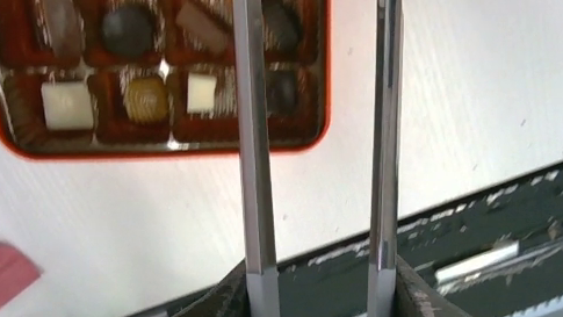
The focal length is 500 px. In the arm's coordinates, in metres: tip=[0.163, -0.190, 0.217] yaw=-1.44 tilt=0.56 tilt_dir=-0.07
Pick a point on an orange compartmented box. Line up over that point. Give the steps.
Orange compartmented box: at (98, 1)
Spot straight below the gripper: (291, 145)
Offset right in the image: about -0.101 m
Offset up in the image: about 0.080 m
Image right, in the arm's axes = (cos(yaw), sin(yaw)) = (cos(-1.44), sin(-1.44)) = (0.130, -0.991)
Image up, in the arm's axes = (-sin(yaw), cos(yaw)) = (0.991, 0.130)
Move = offset right * image right + offset up * image up = -0.101 * (0.130, -0.991) + 0.080 * (0.991, 0.130) = (0.066, 0.110) m
New position = tip + move = (0.163, -0.190) + (0.066, 0.110) = (0.229, -0.080) m
Length of the move = sqrt(0.066^2 + 0.110^2) = 0.128 m
Lined up before moving (within 0.02 m)? 0.128 >= 0.02, so no
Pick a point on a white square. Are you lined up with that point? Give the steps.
White square: at (66, 100)
Spot straight below the gripper: (291, 145)
Offset right in the image: about -0.124 m
Offset up in the image: about 0.027 m
Image right, in the arm's axes = (cos(yaw), sin(yaw)) = (cos(-1.44), sin(-1.44)) = (0.130, -0.991)
Image up, in the arm's axes = (-sin(yaw), cos(yaw)) = (0.991, 0.130)
Move = offset right * image right + offset up * image up = -0.124 * (0.130, -0.991) + 0.027 * (0.991, 0.130) = (0.011, 0.126) m
New position = tip + move = (0.163, -0.190) + (0.011, 0.126) = (0.174, -0.064) m
Length of the move = sqrt(0.011^2 + 0.126^2) = 0.126 m
Lined up (within 0.02 m)? 0.126 >= 0.02, so no
